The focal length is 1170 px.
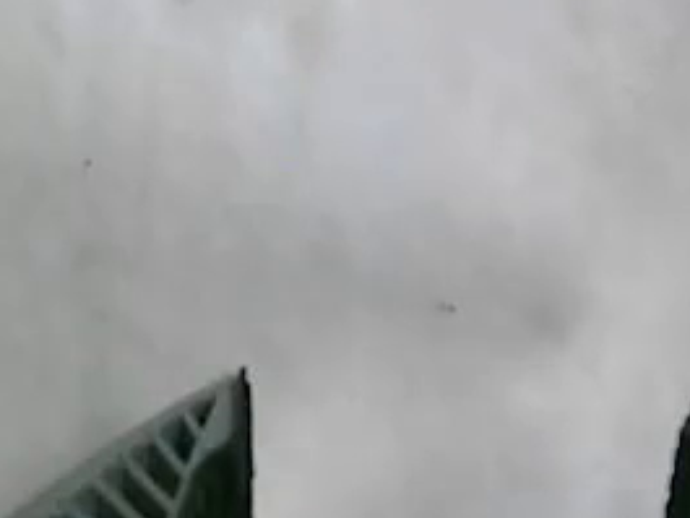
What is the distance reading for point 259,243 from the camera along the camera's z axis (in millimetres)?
148

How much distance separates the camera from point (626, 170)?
141 millimetres

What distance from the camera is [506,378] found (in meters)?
0.147

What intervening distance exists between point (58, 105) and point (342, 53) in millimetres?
37

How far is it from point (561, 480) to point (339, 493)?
0.028 m

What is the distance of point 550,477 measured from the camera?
0.487 feet

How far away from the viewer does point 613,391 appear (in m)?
0.146

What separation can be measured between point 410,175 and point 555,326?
2.6 centimetres

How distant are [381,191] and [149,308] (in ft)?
0.111

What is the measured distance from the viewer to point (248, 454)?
0.116m

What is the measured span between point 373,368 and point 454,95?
36mm

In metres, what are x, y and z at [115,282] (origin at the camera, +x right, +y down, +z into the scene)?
(-0.030, 0.003, 0.152)

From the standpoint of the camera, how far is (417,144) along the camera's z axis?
0.472 ft

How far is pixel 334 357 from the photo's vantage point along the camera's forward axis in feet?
0.491

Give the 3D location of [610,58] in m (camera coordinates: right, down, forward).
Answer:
(0.032, -0.024, 0.139)

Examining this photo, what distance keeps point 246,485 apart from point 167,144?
0.051 meters

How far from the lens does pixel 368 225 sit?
0.480 feet

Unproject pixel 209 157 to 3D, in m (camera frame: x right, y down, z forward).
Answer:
(-0.017, -0.013, 0.147)
